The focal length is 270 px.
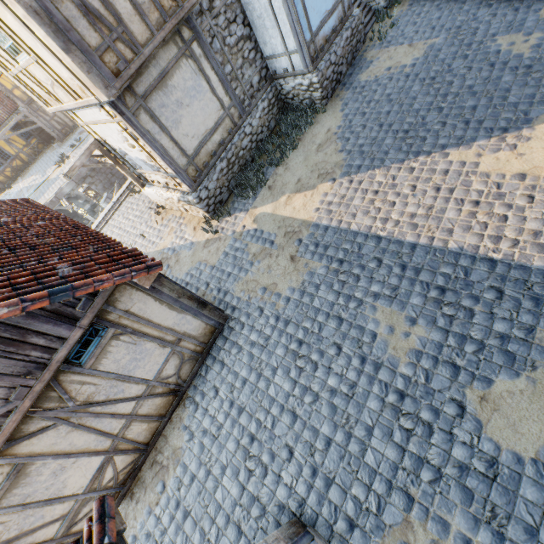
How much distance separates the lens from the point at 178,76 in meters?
6.89

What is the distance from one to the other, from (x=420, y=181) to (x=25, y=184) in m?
27.9

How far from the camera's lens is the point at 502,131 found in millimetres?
5836

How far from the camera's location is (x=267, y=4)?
738 centimetres

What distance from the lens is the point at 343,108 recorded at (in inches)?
336

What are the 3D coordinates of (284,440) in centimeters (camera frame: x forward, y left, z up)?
(490, -22, -304)

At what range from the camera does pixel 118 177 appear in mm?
18656

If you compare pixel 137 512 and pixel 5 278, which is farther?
pixel 137 512

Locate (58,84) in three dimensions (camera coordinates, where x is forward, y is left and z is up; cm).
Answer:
(591, 464, 407)

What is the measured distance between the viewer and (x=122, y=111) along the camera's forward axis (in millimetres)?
6184

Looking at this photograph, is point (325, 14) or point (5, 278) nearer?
point (5, 278)

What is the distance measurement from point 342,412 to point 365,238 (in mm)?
3575

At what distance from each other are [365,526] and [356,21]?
13045mm

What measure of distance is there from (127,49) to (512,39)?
9209 millimetres

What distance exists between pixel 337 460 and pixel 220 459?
2.28 metres

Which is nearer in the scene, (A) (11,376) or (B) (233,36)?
(A) (11,376)

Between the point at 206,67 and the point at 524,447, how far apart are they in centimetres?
1015

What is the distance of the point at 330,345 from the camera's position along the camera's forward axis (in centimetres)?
533

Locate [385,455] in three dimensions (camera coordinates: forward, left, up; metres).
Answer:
(4.19, -1.75, -2.82)

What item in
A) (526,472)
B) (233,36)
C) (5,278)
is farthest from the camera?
(233,36)

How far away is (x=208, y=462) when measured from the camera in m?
5.30

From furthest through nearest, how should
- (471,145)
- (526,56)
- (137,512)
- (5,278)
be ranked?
(526,56)
(471,145)
(137,512)
(5,278)

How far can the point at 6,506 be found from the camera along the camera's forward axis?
4.06 meters
